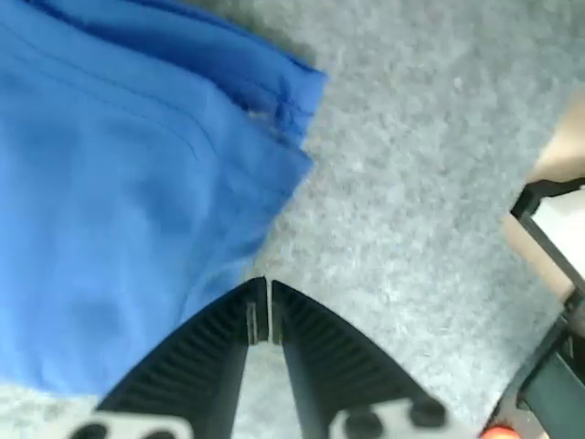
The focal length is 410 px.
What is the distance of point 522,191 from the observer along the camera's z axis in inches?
6.51

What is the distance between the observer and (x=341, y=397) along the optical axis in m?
0.084

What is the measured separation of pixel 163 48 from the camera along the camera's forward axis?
11.8cm

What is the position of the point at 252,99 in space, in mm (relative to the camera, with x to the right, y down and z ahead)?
(-12, -37, 126)

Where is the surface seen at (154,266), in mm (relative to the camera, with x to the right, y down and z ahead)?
(-50, 17, 152)

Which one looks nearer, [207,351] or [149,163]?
[207,351]

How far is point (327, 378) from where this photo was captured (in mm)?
90

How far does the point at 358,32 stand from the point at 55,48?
9.0 centimetres

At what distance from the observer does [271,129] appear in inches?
5.23

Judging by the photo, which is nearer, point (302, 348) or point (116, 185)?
point (302, 348)

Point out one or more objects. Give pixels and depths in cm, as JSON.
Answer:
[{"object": "blue shirt", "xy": [120, 175], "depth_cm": 13.6}]

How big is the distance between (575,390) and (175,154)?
0.206 m

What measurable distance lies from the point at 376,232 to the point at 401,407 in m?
0.097

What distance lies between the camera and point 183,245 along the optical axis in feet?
0.486

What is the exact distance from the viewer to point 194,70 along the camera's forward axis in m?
0.121

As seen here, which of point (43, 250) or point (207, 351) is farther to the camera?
point (43, 250)

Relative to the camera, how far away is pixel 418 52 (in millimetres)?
134

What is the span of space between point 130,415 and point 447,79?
0.434 feet
